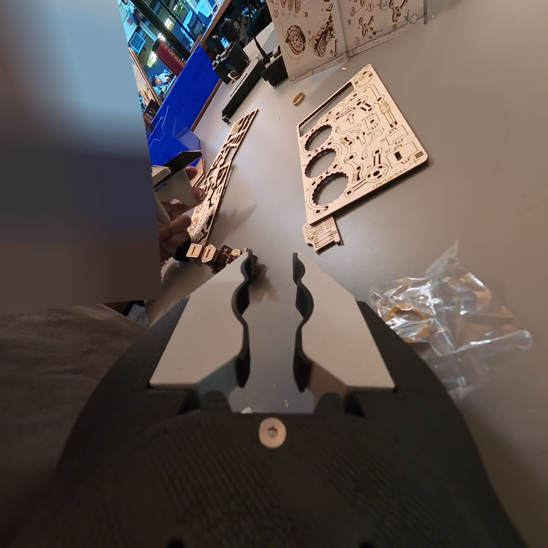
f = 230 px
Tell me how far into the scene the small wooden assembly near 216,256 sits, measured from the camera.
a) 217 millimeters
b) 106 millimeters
a
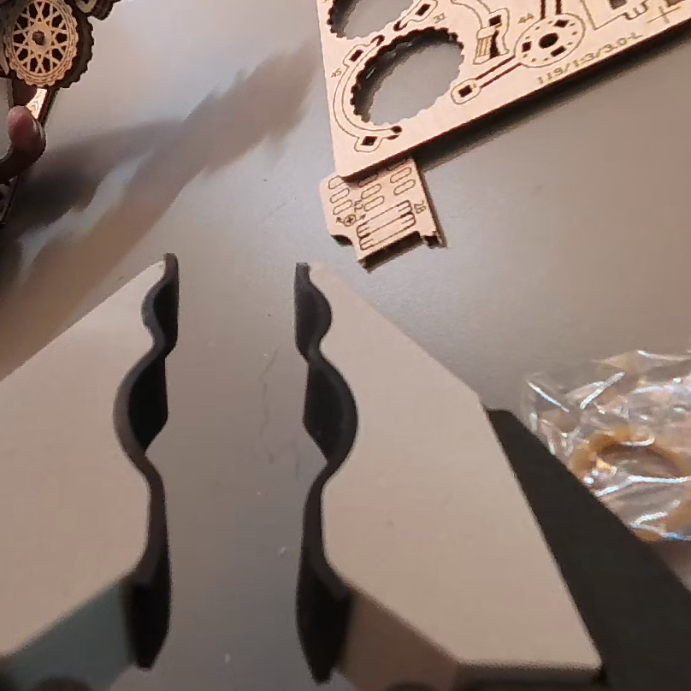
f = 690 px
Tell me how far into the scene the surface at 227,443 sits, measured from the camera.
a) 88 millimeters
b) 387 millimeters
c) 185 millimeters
c
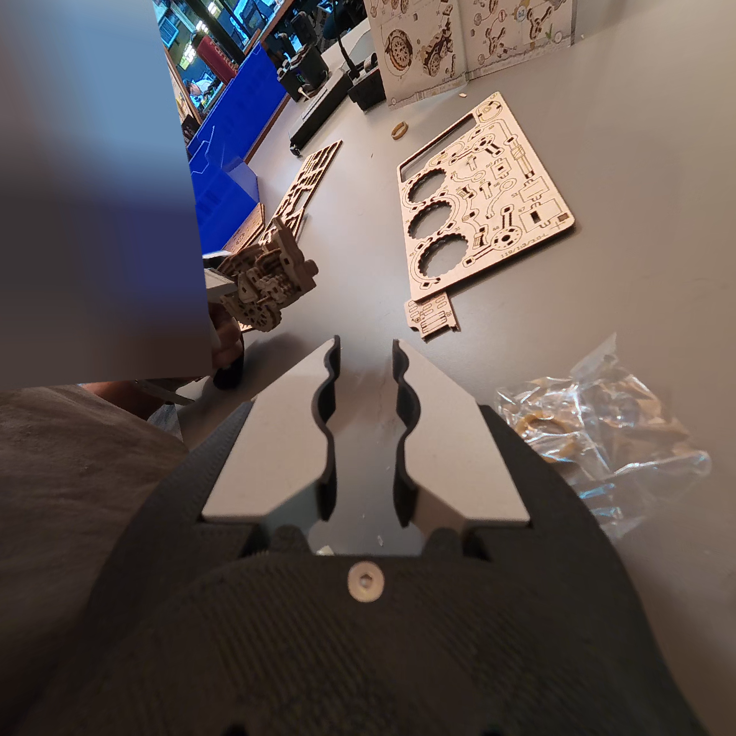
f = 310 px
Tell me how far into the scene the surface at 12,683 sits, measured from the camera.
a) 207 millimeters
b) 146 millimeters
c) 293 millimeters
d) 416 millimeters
b
